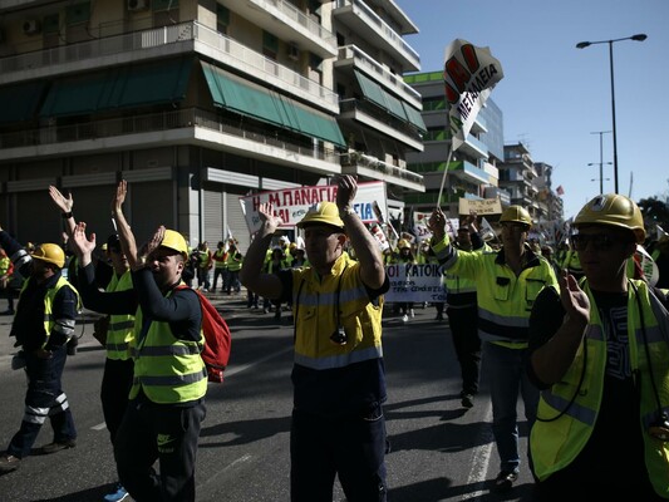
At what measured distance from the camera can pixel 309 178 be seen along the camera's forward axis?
30.7 meters

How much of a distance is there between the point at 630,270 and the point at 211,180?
20.7 metres

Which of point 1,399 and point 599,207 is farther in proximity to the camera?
point 1,399

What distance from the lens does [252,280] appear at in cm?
296

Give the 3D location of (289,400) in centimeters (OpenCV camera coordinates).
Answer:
(-52, 172, 629)

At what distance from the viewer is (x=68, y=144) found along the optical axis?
23.9 m

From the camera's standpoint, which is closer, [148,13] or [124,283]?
[124,283]

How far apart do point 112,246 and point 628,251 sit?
3531mm

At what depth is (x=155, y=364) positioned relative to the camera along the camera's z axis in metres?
3.25

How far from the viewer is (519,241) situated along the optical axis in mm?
4357

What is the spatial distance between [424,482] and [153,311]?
8.07ft

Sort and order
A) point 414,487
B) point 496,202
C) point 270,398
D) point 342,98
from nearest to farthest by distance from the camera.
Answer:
point 414,487 → point 270,398 → point 496,202 → point 342,98

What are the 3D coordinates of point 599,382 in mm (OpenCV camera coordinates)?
(1004, 497, 2085)

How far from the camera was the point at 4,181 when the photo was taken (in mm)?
26373

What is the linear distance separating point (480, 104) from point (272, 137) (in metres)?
23.1

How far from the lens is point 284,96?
27.5m

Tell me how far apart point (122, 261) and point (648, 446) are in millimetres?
3719

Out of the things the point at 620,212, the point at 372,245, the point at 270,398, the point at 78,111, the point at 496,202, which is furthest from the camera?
the point at 78,111

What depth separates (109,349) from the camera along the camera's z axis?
4283mm

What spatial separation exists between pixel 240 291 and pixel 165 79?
9075 millimetres

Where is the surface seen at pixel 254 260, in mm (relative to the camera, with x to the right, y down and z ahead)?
(-432, 51, 2957)

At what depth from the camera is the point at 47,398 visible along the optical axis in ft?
15.3

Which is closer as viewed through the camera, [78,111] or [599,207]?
[599,207]
